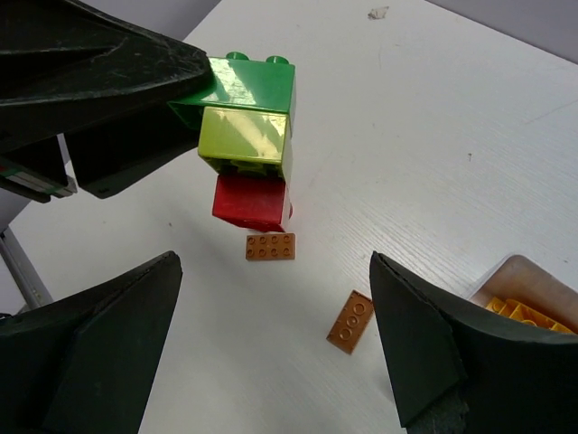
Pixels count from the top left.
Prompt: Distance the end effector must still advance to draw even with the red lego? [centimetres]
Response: 2.5

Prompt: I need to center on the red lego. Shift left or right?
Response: left

